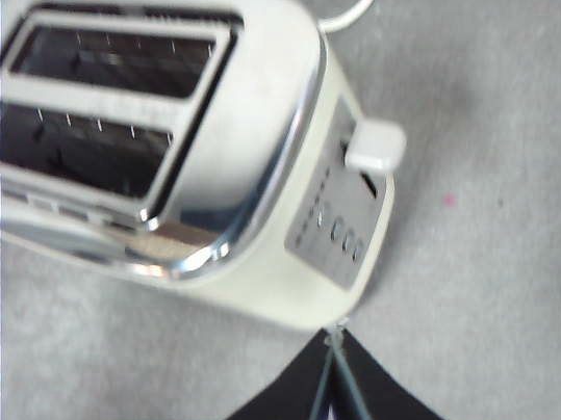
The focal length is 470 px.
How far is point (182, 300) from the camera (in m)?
0.410
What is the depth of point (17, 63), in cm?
27.5
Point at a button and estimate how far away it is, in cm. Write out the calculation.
Position in the image: (375, 147)
Edges: (370, 174), (383, 120)
Apparent size = sqrt((383 - 370)**2 + (174 - 120)**2) = 56 px
True size ~ 2.9 cm
Distance from the camera = focal length * true size / apparent size = 470 * 2.9 / 56 = 24.3 cm
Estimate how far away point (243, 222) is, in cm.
19.8
